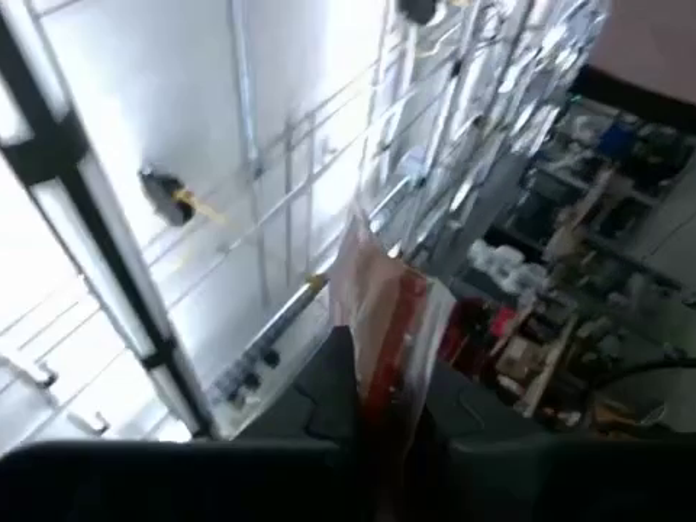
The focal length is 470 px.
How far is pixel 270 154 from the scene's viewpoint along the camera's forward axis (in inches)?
136.77

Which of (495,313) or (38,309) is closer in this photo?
(38,309)

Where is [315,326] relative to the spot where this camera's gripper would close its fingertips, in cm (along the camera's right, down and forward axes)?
(-37.0, 70.7, 505.2)

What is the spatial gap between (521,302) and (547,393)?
778mm

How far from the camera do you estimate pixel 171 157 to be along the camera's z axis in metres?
2.665

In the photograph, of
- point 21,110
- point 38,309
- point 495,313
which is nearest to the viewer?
point 21,110

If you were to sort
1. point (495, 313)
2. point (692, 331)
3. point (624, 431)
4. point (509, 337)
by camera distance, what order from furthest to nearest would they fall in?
point (495, 313)
point (509, 337)
point (692, 331)
point (624, 431)

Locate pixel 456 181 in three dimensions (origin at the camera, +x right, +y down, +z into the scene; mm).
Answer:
(1271, -939, 5697)

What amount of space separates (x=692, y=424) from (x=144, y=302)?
113.73 inches

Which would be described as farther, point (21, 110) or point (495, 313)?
point (495, 313)

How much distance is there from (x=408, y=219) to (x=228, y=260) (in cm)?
257.7

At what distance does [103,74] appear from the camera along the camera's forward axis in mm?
2072

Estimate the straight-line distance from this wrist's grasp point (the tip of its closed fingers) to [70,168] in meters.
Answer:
1.312

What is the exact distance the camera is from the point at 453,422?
2.49 inches

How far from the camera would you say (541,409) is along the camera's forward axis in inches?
123.88

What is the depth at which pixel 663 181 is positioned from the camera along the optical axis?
522.3 centimetres

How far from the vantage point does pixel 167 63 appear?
2330mm

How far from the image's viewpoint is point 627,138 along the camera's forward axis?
5195 millimetres

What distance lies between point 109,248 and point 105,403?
2.234m

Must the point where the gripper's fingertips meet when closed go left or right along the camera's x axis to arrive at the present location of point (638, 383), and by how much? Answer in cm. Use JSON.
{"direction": "right", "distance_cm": 198.3}

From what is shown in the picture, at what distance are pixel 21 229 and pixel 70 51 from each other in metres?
0.831

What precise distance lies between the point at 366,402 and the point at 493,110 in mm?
5765

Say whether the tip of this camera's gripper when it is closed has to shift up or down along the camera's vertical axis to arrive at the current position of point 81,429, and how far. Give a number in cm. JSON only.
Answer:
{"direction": "down", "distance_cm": 115.2}

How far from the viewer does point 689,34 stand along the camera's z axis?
3.633 m

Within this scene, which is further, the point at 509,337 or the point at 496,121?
the point at 496,121

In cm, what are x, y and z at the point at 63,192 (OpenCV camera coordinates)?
(-76.0, -18.4, 119.1)

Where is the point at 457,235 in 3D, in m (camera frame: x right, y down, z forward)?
(1.328, -0.310, 5.875)
